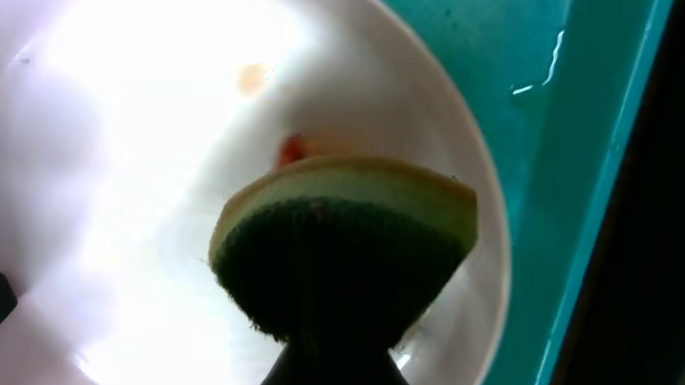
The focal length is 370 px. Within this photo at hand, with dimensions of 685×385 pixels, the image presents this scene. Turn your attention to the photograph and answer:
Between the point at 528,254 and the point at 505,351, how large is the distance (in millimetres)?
35

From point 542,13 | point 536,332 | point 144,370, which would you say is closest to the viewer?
point 542,13

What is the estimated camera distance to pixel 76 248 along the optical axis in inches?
5.26

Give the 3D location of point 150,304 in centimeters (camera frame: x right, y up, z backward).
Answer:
(-7.3, -4.2, -13.6)

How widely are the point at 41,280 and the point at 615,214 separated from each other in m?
0.200

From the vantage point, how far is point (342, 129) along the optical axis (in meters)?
0.106

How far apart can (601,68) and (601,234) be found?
4.6 cm

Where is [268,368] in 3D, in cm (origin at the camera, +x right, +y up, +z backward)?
(-2.8, -6.7, -13.7)

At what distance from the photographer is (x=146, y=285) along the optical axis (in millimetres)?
135

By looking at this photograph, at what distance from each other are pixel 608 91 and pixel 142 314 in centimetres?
16.9

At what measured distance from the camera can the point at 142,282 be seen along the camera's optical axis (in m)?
0.134

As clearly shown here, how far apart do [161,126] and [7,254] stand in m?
0.086

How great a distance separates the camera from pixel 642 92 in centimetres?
9.6

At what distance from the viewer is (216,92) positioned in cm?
11.2

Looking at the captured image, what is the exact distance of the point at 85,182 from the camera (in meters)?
0.126

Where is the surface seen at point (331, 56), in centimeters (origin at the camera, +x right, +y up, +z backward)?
(-0.3, 3.8, -10.1)

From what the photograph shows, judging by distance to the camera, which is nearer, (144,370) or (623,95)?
(623,95)

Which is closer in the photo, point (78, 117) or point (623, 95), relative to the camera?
point (623, 95)

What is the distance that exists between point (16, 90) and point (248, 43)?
0.270 ft

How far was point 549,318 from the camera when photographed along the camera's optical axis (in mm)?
115

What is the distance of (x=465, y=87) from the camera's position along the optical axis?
0.341 feet

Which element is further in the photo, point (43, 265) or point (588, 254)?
point (43, 265)

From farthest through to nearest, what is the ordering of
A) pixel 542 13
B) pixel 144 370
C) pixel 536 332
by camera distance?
pixel 144 370 > pixel 536 332 > pixel 542 13
